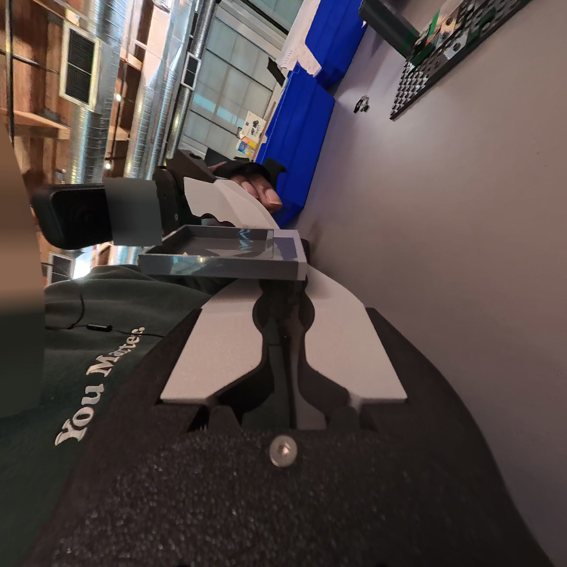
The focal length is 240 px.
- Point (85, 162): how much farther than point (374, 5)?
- 280.8 cm.
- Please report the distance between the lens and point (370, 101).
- 33.5 cm.
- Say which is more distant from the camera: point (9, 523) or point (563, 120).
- Point (9, 523).
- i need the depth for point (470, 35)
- 18.4 cm.
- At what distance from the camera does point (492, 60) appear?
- 16.5 cm.
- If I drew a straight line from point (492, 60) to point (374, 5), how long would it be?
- 15.8 cm.
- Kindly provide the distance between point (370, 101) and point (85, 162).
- 401.5 cm.
